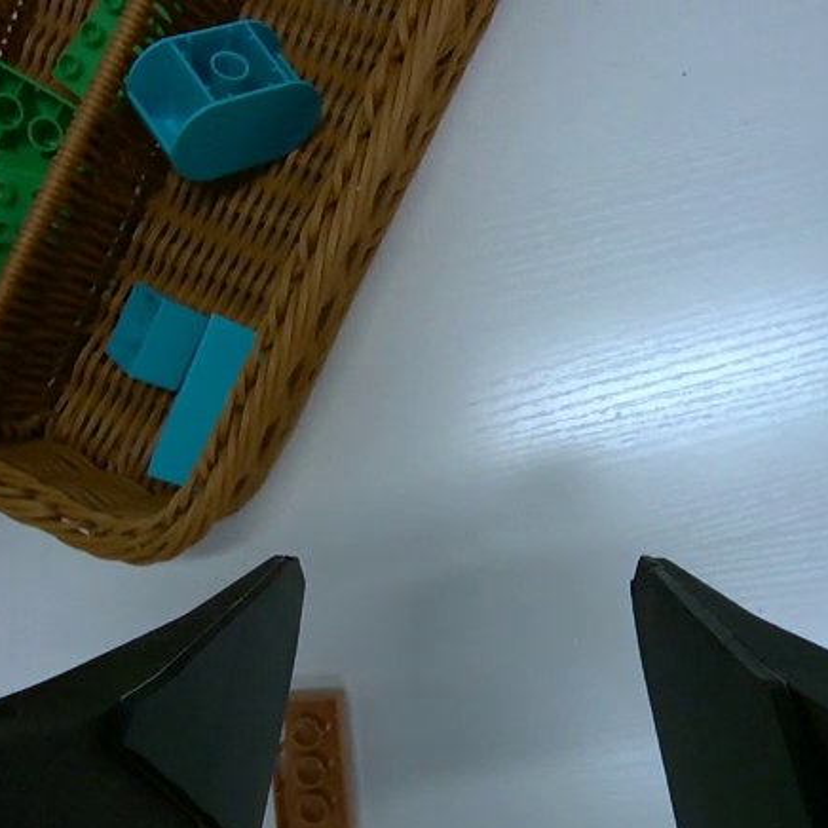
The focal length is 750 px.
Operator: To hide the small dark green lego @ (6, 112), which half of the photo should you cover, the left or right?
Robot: left
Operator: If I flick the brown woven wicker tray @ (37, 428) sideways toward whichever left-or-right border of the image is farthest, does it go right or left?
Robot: right
